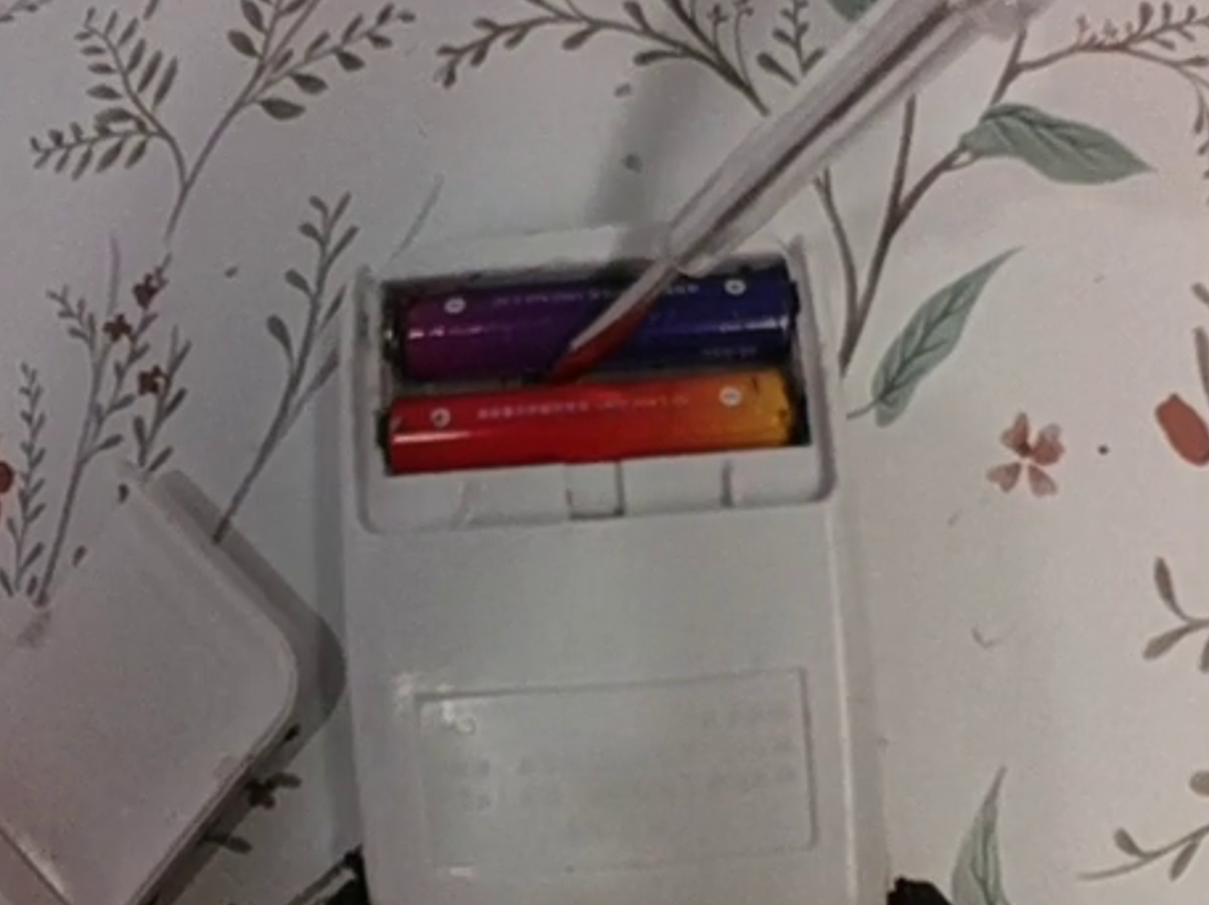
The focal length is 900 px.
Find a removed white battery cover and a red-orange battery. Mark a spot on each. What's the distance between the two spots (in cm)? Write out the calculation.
Removed white battery cover: pixel (144, 694), depth ≈ 9.7 cm
Red-orange battery: pixel (612, 419), depth ≈ 9.1 cm
Difference in the image plane ≈ 6.6 cm
Depth difference = 9.7 - 9.1 = 0.6 cm
Total distance = √(difference in the image plane² + depth difference²) = √(6.6² + 0.6²) = 6.6 cm
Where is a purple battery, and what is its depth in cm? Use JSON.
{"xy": [466, 332], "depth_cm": 9.5}
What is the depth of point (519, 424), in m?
0.09
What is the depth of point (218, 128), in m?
0.11
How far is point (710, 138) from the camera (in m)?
0.11
